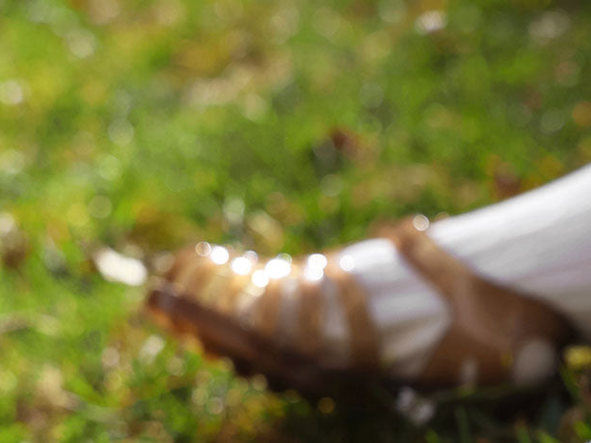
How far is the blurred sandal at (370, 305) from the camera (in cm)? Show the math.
Edge pixels: (147, 305), (552, 305)
Physical size ≈ 12.1 cm
Size in the image = 552 - 147 = 405 px
Focal length ≈ 2470 px
Distance from the camera = focal length * physical size / size in the image = 2470 * 12.1 / 405 = 73.8 cm
